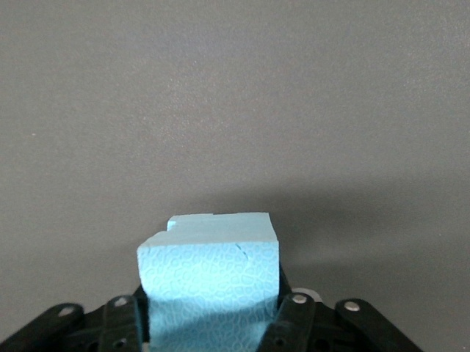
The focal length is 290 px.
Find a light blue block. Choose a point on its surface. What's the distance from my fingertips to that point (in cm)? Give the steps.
Where the fingertips would meet: at (219, 286), depth ≈ 16.4 cm
Light blue block: at (209, 269), depth ≈ 11.7 cm
Ahead = object depth - fingertip depth = 11.7 - 16.4 = -4.7 cm
Right of the fingertips ≈ -0.1 cm
Down from the fingertips ≈ -2.5 cm
Total distance = sqrt(ahead^2 + right^2 + down^2) = sqrt((-4.7)^2 + (-0.1)^2 + (-2.5)^2) = 5.3 cm
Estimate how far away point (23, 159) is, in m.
0.175
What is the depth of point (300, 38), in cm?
16.6
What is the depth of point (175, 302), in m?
0.119
